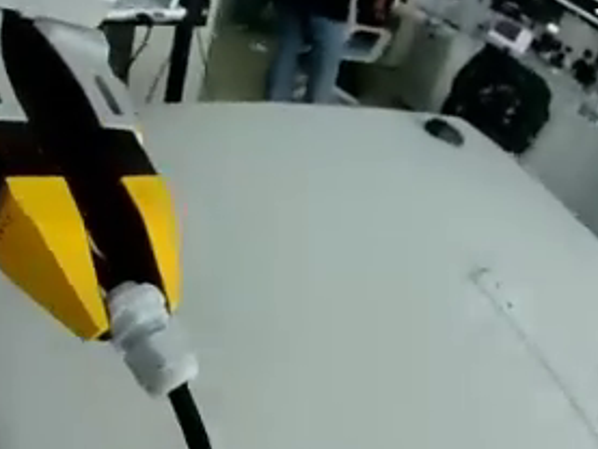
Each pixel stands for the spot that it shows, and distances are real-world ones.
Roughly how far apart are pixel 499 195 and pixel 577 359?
407 mm

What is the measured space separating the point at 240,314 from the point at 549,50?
4.73 meters

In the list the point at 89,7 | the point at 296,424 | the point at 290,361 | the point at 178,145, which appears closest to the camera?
the point at 89,7

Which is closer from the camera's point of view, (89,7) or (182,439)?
(89,7)

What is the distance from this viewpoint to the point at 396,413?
0.36 meters

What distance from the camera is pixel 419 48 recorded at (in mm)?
3340

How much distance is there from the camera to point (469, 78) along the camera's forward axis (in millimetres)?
2696

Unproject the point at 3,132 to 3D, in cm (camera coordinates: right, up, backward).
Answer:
(-8.2, 2.8, -10.9)

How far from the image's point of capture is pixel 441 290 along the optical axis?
0.53m

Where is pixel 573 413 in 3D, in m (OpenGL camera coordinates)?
(0.342, -0.209, -0.444)

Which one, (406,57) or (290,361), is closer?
(290,361)

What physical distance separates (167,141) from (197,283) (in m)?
0.26

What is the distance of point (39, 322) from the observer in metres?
0.30

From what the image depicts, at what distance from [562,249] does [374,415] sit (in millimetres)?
645

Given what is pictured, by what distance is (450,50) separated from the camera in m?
3.20

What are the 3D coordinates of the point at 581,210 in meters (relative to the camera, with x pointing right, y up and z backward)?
(0.734, 0.053, -1.015)

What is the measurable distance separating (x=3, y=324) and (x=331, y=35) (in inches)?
96.28

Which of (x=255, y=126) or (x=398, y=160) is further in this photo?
(x=398, y=160)

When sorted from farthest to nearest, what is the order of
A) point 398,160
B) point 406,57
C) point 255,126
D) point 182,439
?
1. point 406,57
2. point 398,160
3. point 255,126
4. point 182,439

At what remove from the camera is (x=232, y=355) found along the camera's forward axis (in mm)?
351

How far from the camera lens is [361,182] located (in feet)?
2.19

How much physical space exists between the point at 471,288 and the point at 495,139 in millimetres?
2287

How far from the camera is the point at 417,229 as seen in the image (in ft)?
2.03
